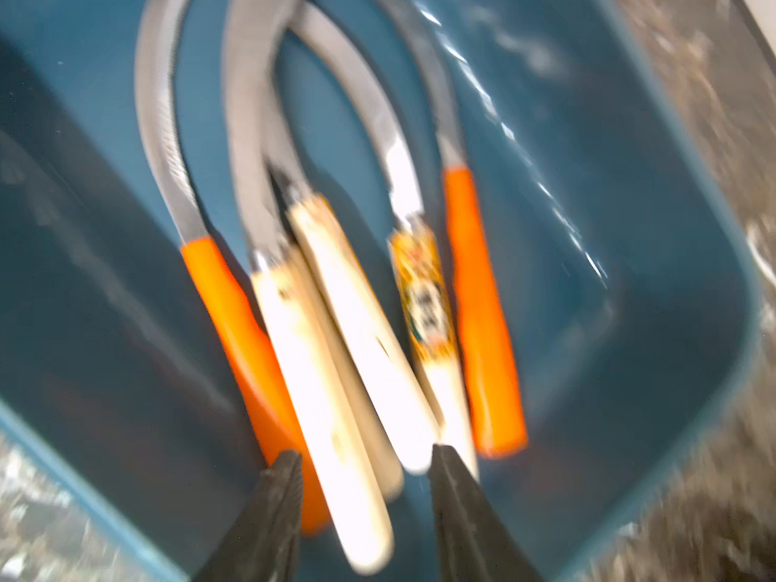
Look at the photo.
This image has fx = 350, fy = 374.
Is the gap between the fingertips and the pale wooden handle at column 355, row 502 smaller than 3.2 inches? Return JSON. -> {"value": true}
